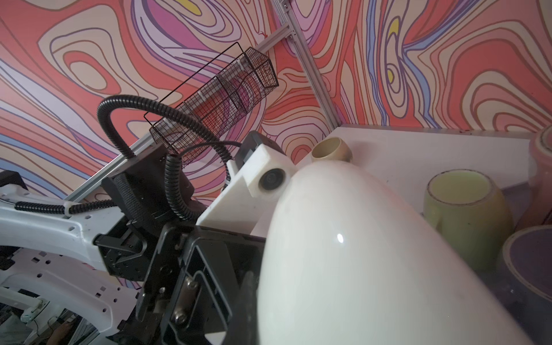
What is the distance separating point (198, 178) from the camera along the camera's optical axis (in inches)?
26.93

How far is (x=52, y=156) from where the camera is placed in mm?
535

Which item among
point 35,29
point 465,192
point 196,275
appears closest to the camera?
point 196,275

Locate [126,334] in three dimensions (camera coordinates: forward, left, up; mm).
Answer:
(338, 243, -268)

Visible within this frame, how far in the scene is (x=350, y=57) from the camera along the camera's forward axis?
1.874 feet

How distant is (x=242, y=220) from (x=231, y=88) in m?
0.540

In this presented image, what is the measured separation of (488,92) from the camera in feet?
1.203

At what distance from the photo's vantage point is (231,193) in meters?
0.145

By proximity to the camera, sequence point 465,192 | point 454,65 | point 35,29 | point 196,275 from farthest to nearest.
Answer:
point 35,29 → point 454,65 → point 465,192 → point 196,275

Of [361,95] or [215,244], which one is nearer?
[215,244]

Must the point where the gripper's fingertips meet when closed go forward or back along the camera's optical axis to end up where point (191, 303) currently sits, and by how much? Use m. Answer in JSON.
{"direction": "forward", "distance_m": 0.031}

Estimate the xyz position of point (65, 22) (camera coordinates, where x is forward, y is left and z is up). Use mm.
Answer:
(482, 499, 351)

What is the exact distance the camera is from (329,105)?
76.3 cm

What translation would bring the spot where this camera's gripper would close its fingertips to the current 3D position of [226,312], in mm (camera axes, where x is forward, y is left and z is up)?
(9, 20, -20)

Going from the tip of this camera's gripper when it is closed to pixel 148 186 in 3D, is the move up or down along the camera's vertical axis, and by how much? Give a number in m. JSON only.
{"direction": "up", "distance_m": 0.038}

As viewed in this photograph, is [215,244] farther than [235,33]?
No

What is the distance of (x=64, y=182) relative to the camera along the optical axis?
55.7 centimetres

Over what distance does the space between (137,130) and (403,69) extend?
2.430 feet

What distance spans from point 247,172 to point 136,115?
591 mm

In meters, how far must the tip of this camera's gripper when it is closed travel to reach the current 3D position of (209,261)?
0.040

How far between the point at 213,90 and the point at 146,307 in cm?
57.6

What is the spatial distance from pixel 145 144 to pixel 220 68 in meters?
0.322

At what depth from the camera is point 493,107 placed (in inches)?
14.73

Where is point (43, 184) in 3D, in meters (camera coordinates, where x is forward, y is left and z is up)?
(0.543, 0.624, -0.034)

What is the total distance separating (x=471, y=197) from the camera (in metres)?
0.215

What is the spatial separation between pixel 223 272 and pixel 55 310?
1.398m

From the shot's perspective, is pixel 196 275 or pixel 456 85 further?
pixel 456 85
